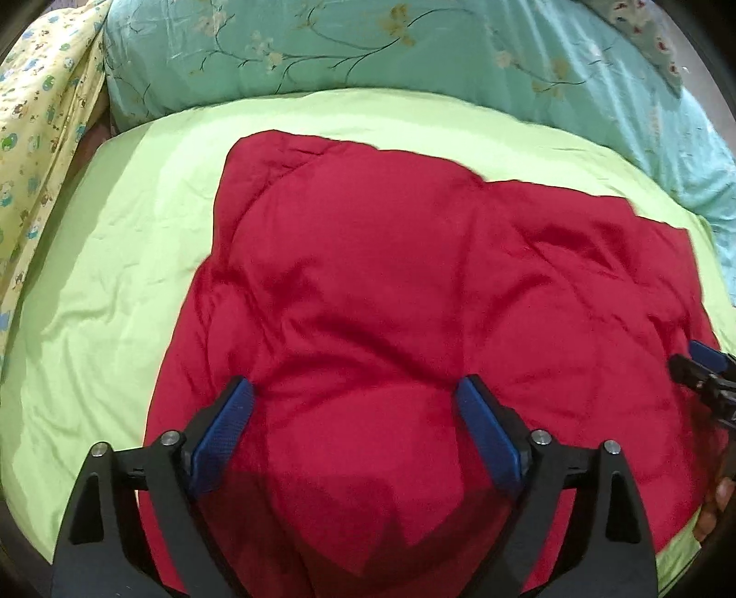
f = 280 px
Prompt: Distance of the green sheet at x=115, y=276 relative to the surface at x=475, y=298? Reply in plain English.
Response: The actual distance between the surface at x=475, y=298 and the green sheet at x=115, y=276 is close to 12.1 inches.

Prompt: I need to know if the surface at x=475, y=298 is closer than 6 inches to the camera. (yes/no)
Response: Yes.

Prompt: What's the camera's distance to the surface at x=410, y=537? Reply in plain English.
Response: From where the picture was taken, the surface at x=410, y=537 is about 2.9 inches away.

